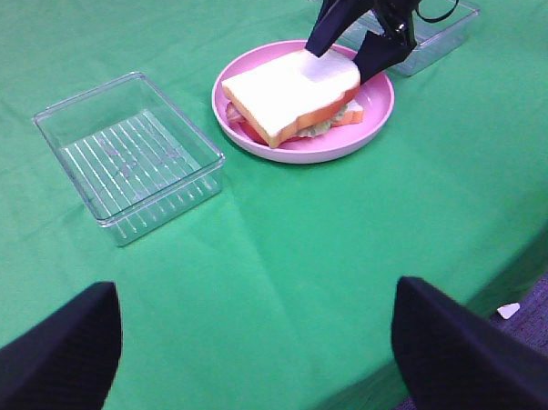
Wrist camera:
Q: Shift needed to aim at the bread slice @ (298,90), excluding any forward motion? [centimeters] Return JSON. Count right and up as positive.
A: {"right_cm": 5, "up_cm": 0}
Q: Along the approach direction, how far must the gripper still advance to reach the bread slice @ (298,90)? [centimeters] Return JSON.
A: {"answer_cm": 41}
